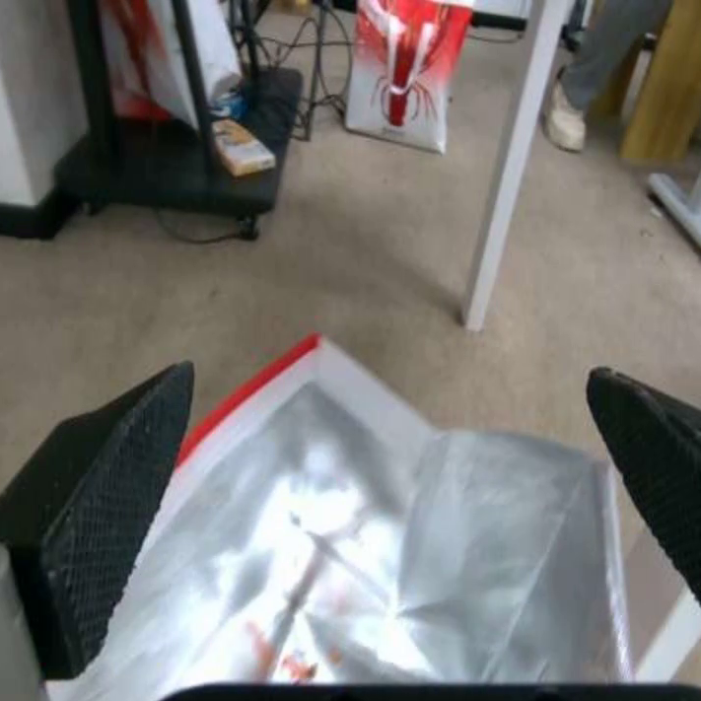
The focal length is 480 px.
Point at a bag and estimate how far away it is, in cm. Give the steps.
Location: (410, 40)
Endpoints: (354, 56), (450, 75)
Span in pixels = √((450 − 354)² + (75 − 56)²) = 98 px
Actual span ≈ 26.0 cm
Depth = focal length × actual span / span in pixels = 480 × 26.0 / 98 = 127.3 cm
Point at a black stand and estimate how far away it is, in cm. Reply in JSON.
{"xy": [147, 164], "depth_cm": 93.8}
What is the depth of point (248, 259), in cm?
91.1
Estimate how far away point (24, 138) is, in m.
0.80
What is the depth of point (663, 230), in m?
1.22
